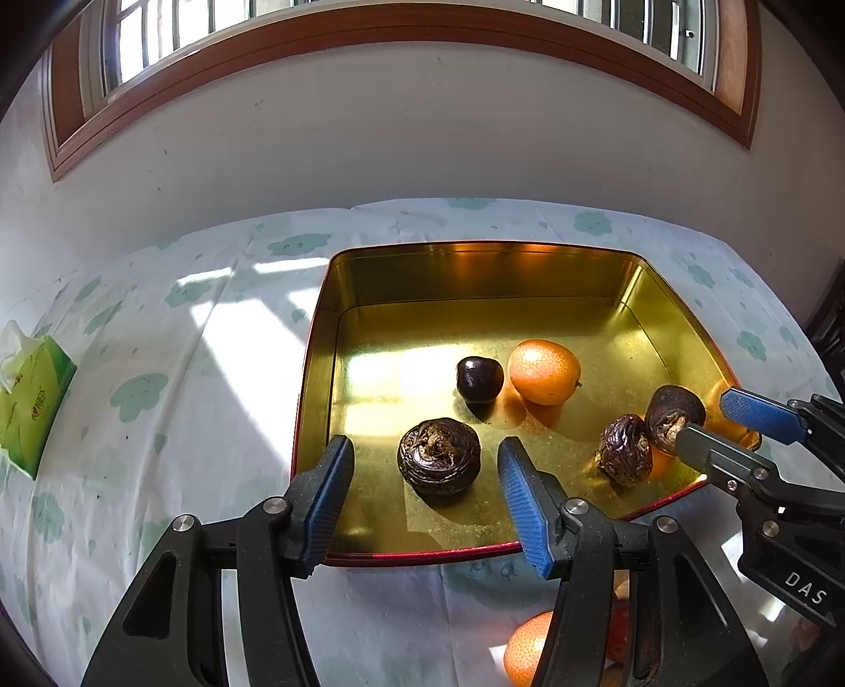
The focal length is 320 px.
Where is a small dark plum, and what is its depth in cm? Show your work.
Pixel: (478, 377)
Endpoints: (456, 380), (504, 380)
Span in the image = 504 - 456 = 48 px
Actual span ≈ 2.6 cm
Depth = focal length * actual span / span in the image = 320 * 2.6 / 48 = 17.3 cm
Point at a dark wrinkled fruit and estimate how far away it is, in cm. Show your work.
Pixel: (438, 462)
Endpoints: (402, 475), (479, 441)
Span in the image = sqrt((479 - 402)^2 + (475 - 441)^2) = 84 px
Actual span ≈ 3.8 cm
Depth = focal length * actual span / span in the image = 320 * 3.8 / 84 = 14.5 cm
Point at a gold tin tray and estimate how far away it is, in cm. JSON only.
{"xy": [475, 274], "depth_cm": 22.2}
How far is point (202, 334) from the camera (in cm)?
21.8
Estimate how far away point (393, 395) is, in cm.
18.3
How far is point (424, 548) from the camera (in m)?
0.13
